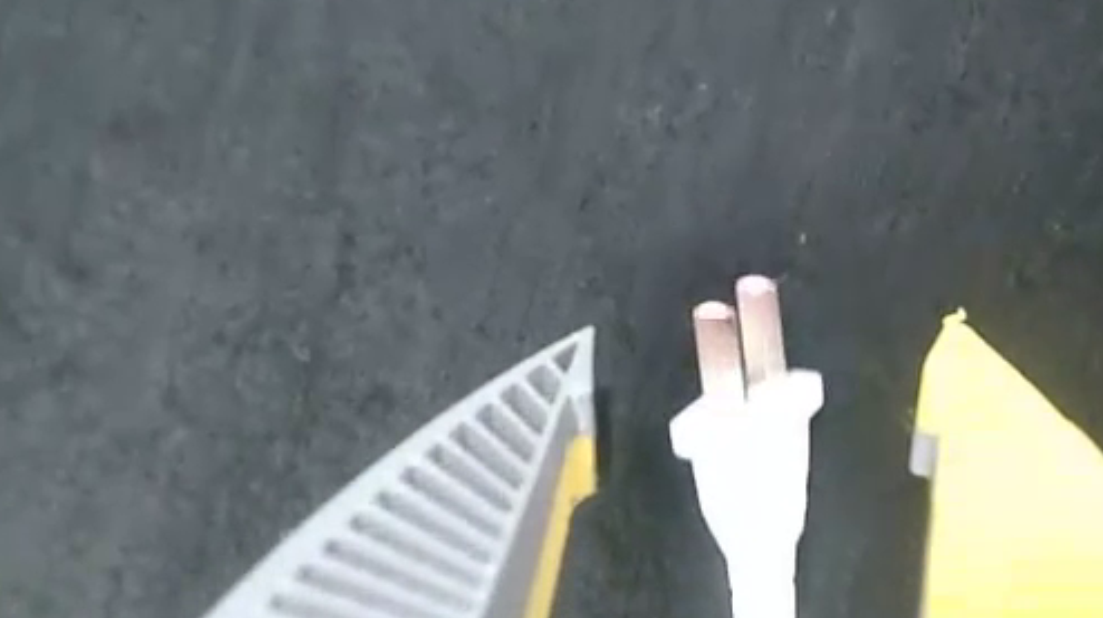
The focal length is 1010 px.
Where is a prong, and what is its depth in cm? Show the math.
Pixel: (713, 317)
Opposite edges: (712, 301), (724, 398)
Apparent span = √((724 - 712)² + (398 - 301)²) = 98 px
Real span ≈ 1.4 cm
Distance = focal length · real span / apparent span = 1010 · 1.4 / 98 = 14.4 cm
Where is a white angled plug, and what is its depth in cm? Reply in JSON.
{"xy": [742, 438], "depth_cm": 14.1}
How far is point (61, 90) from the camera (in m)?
0.142
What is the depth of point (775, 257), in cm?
15.0
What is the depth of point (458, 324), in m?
0.147
